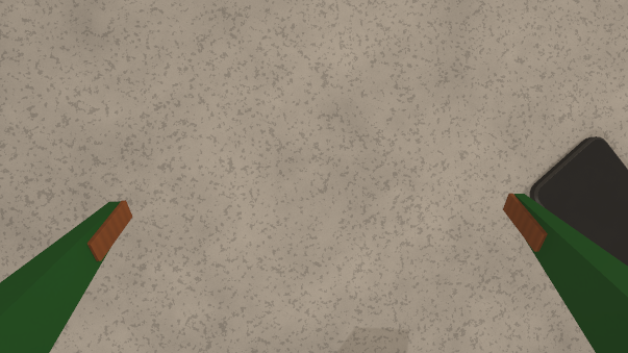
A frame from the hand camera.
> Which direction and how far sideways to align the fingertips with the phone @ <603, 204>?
22.1 cm right
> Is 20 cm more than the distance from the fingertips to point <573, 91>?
No
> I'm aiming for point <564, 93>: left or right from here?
Right
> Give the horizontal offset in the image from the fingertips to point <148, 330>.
12.2 cm left
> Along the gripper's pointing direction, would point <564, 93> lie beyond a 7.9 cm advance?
Yes
